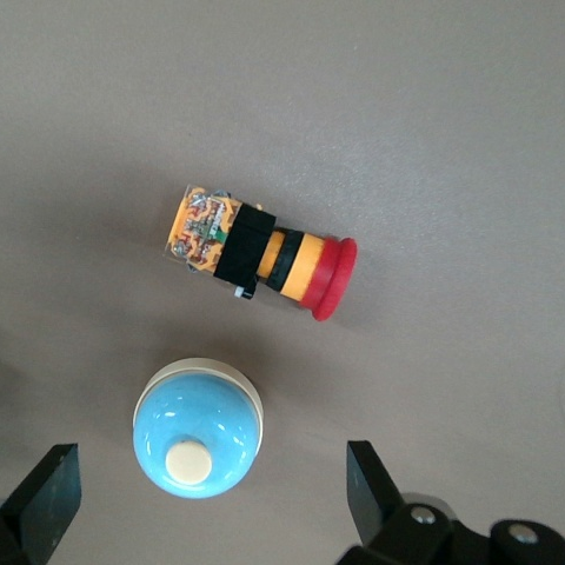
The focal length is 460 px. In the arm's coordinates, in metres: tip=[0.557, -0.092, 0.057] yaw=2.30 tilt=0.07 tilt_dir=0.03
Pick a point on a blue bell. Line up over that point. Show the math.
Blue bell: at (198, 430)
Going straight down, the gripper lands at: (220, 408)
Gap right in the image ≈ -0.009 m
Gap up in the image ≈ -0.008 m
Image right, in the arm's axes = (cos(yaw), sin(yaw)) = (cos(2.30), sin(2.30)) = (-0.666, 0.746)
Image up, in the arm's axes = (-sin(yaw), cos(yaw)) = (-0.746, -0.666)
Move = gap right * image right + gap up * image up = -0.009 * (-0.666, 0.746) + (-0.008) * (-0.746, -0.666) = (0.012, -0.001) m
Goal = tip + move = (0.557, -0.092) + (0.012, -0.001) = (0.569, -0.093) m
Distance to move = sqrt(0.012^2 + (-0.001)^2) = 0.012 m
Lined up already (within 0.02 m)? 0.012 < 0.02, so yes
